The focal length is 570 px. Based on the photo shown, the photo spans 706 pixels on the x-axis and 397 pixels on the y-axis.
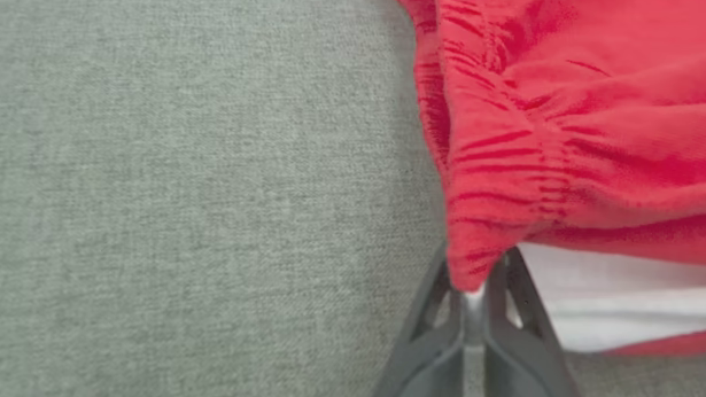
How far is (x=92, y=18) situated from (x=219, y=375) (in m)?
0.121

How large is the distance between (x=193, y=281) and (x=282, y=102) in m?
0.059

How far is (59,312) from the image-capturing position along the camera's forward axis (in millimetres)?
131

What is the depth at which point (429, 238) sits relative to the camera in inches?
5.72

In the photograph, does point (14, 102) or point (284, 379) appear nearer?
point (284, 379)

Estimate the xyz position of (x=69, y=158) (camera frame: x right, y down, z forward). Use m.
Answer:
(-0.068, -0.010, 0.154)

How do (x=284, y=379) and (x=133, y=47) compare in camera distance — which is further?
(x=133, y=47)

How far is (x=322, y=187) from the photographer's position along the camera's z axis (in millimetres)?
152

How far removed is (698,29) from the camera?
18.9 cm

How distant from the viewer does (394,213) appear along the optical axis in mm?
149

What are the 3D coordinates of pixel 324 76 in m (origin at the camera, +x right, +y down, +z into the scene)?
(-0.008, -0.037, 0.177)

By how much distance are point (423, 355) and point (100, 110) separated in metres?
0.124

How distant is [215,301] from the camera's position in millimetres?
134

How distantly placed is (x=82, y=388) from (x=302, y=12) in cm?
13.0

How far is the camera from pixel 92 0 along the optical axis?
0.193 meters

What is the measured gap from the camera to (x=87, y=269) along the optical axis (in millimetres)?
137

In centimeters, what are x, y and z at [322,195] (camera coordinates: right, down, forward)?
(-0.7, -0.1, 15.1)

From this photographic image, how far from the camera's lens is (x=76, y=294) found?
0.438 ft

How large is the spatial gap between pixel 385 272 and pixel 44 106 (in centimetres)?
10.0

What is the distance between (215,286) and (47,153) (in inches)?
2.23
